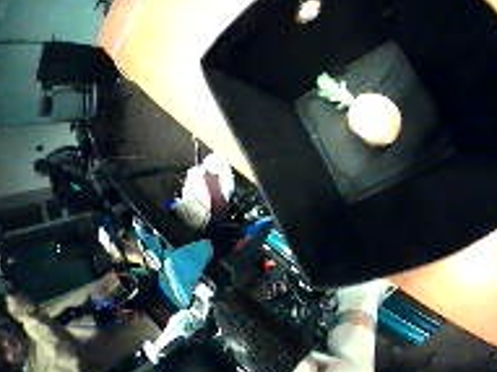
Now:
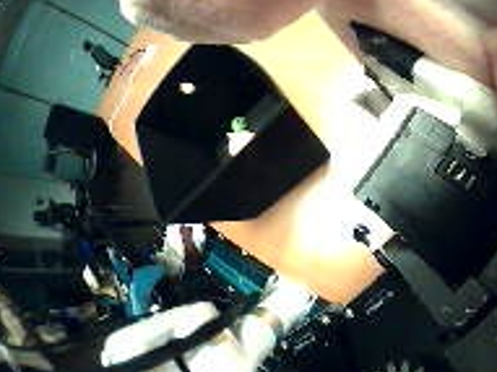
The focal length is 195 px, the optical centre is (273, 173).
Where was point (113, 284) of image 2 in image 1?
[136, 249]
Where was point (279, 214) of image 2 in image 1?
hidden
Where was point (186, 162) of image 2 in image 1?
[283, 134]
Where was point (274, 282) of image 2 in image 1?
hidden
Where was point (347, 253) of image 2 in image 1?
hidden
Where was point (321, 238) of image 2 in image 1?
hidden
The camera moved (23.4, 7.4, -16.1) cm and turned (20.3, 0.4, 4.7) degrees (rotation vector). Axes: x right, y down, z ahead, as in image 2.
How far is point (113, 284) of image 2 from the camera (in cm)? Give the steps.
In image 1: (136, 249)
Lens distortion: too large to triangulate
Depth: about 71.6 cm
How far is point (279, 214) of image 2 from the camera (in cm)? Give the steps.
In image 1: hidden, so can't triangulate
Depth: about 50.4 cm
